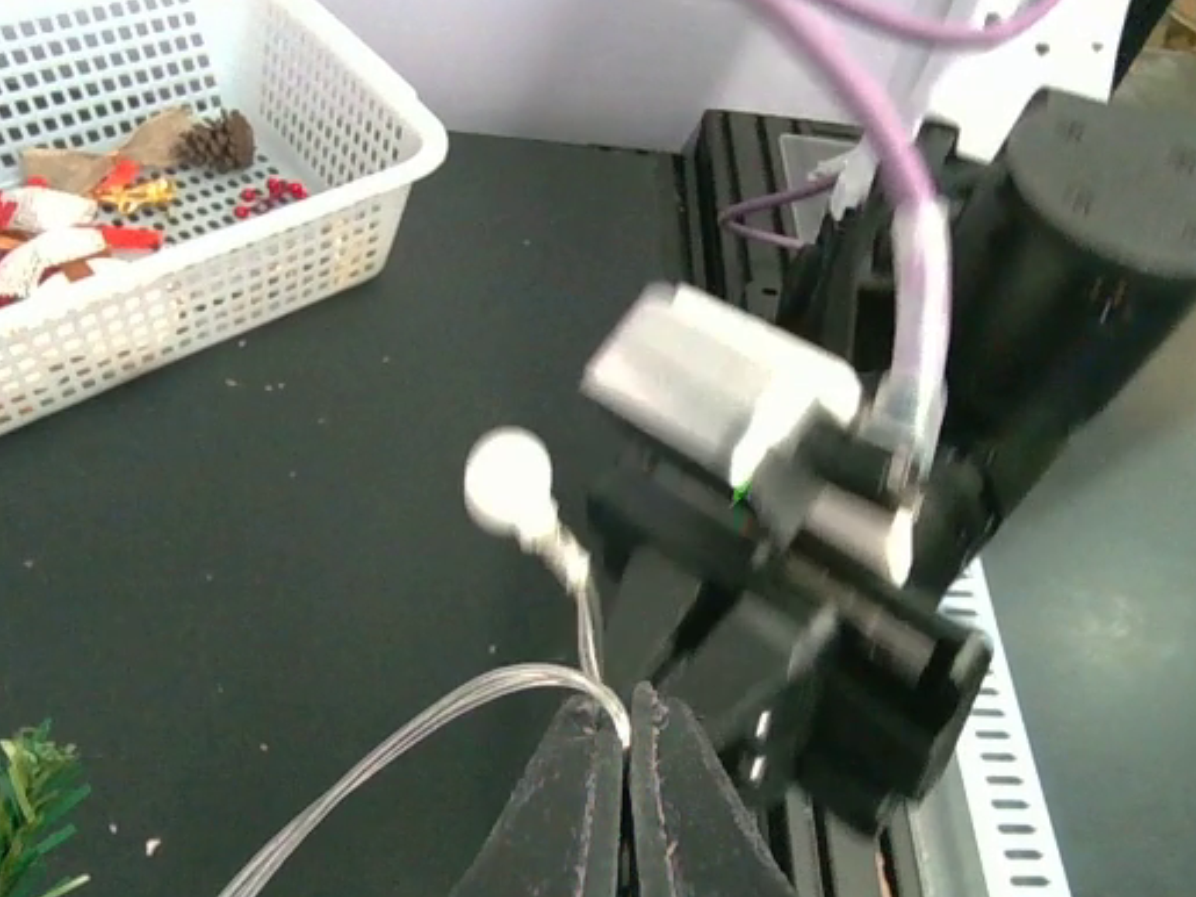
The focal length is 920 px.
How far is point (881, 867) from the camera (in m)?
0.406
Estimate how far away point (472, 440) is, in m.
0.512
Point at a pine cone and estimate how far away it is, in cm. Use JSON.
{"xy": [221, 145], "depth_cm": 58.9}
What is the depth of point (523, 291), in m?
0.592
